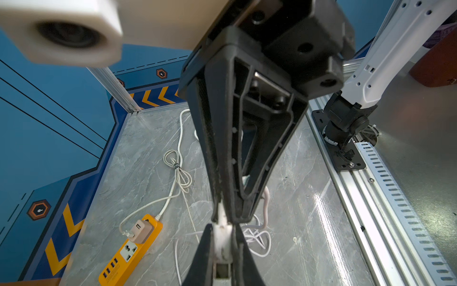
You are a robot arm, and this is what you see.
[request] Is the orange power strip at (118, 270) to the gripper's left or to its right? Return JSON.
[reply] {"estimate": "left"}
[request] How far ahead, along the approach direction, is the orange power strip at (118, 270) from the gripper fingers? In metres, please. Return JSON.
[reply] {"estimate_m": 0.140}
